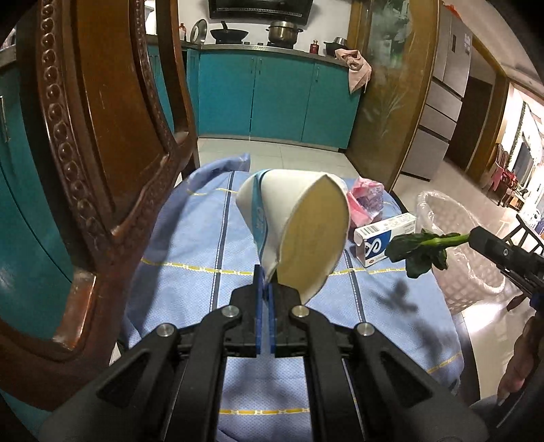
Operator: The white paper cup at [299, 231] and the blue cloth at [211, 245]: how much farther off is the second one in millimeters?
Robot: 171
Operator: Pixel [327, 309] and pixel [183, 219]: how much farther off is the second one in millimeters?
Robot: 84
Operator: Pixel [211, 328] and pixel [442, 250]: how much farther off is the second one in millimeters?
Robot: 65
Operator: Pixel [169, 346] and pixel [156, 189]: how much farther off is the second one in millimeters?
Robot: 150
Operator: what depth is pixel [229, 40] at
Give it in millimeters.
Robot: 1174
